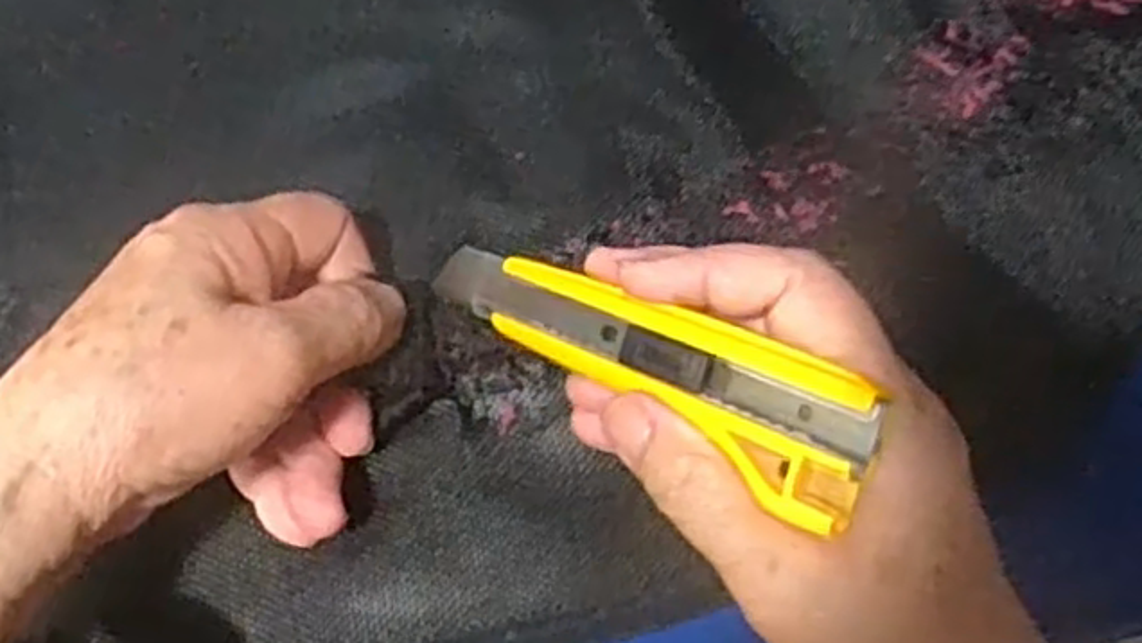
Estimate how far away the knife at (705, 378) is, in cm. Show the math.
Opposite edges: (446, 260), (866, 470)
Actual span across the line of sight ≈ 13.1 cm
Span in pixels = √((866 - 446)² + (470 - 260)²) = 470 px
Focal length ≈ 1130 px
Depth = focal length × actual span / span in pixels = 1130 × 13.1 / 470 = 31.5 cm
